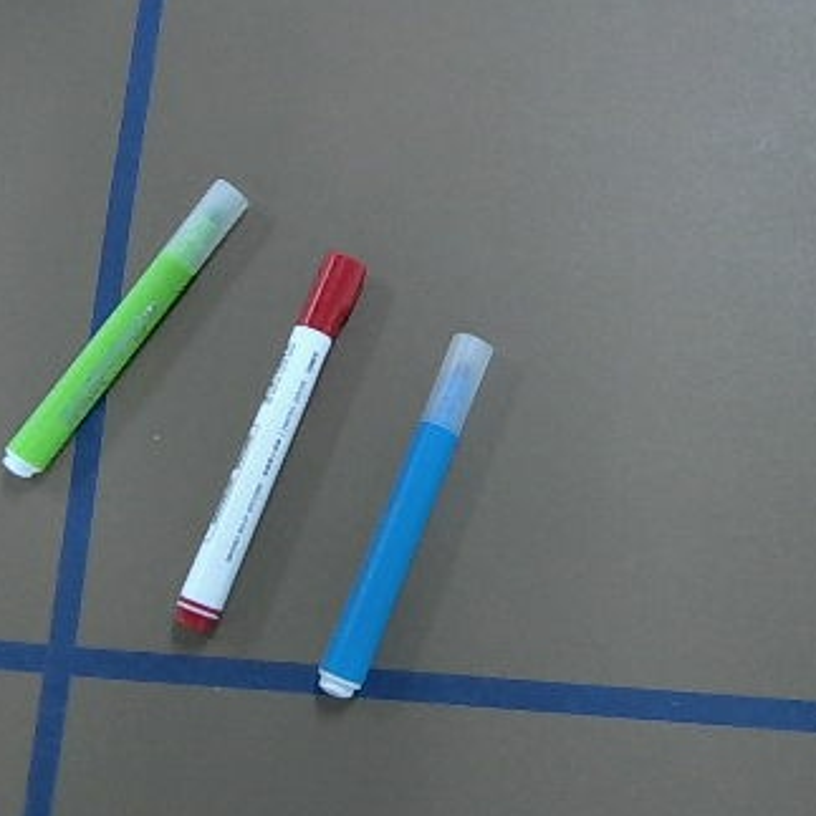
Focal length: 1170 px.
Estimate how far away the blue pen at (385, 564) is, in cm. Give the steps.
Real span ≈ 13.2 cm
Edge pixels: (334, 693), (477, 339)
Span in the image = √((477 - 334)² + (693 - 339)²) = 382 px
Depth = focal length · real span / span in the image = 1170 · 13.2 / 382 = 40.4 cm
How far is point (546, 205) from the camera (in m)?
0.444
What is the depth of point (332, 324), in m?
0.429
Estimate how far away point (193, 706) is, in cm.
40.6
